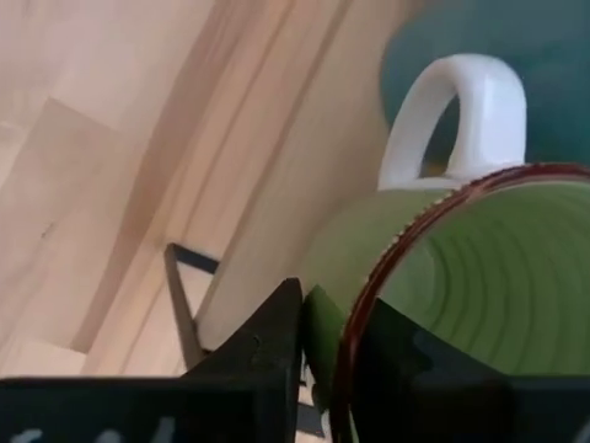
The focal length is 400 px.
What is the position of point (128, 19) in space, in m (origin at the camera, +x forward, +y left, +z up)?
(0.270, 0.116, 0.140)

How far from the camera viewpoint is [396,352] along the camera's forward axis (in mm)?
66

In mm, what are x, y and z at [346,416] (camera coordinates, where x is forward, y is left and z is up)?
(78, -10, -38)

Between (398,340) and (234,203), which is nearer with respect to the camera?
(398,340)

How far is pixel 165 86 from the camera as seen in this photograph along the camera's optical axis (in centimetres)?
28.5

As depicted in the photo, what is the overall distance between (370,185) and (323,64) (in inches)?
2.35

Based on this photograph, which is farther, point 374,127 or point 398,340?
point 374,127

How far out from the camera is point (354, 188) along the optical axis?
7.52 inches

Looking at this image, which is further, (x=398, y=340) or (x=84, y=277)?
(x=84, y=277)

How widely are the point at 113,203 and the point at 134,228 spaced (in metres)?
0.02

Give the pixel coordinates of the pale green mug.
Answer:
[483,309]

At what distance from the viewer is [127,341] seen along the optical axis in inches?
11.70

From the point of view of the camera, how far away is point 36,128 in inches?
10.06

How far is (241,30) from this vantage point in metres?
0.30

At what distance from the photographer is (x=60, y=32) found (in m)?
0.25

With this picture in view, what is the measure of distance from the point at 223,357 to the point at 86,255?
255 mm

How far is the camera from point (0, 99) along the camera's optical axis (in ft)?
0.81

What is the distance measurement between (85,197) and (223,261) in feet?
0.51
